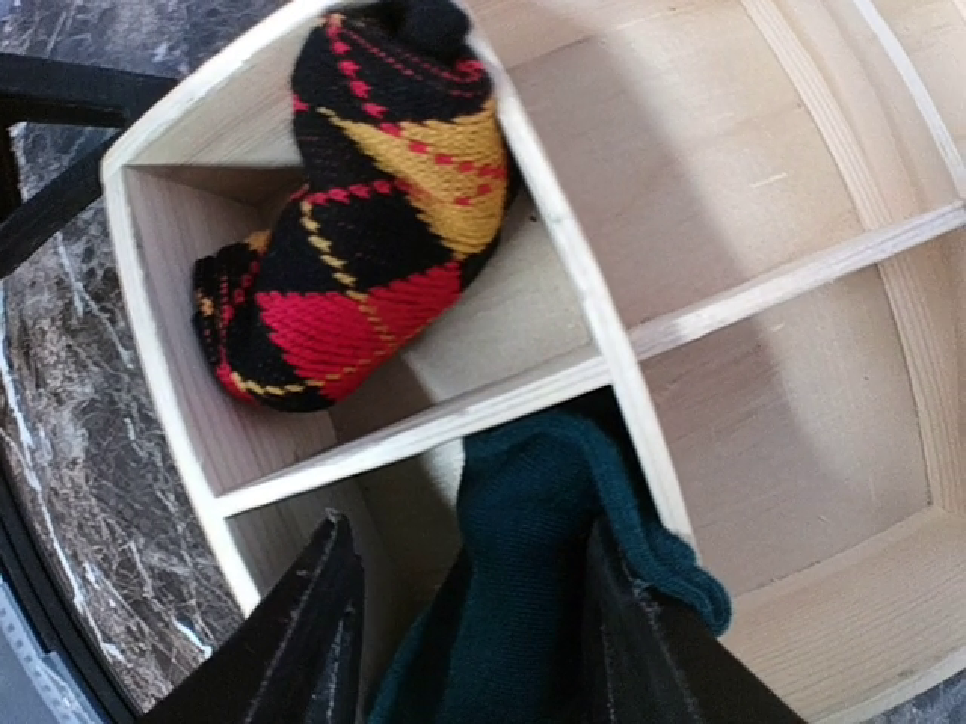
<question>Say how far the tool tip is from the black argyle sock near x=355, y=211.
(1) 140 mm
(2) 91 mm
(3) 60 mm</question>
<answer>(3)</answer>
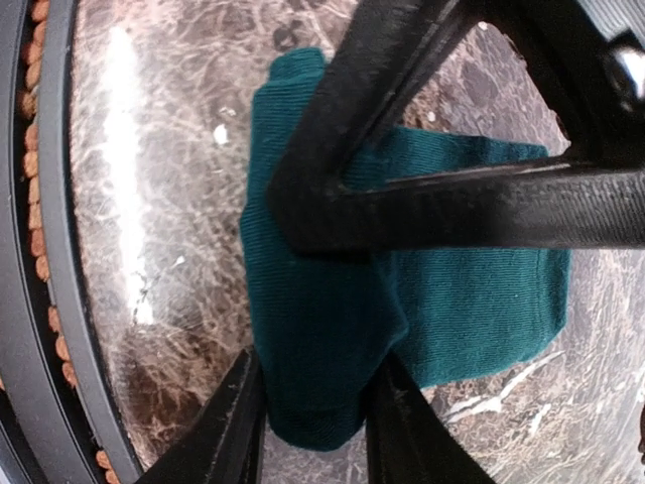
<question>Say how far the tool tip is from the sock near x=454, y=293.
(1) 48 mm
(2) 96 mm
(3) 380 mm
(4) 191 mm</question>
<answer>(1)</answer>
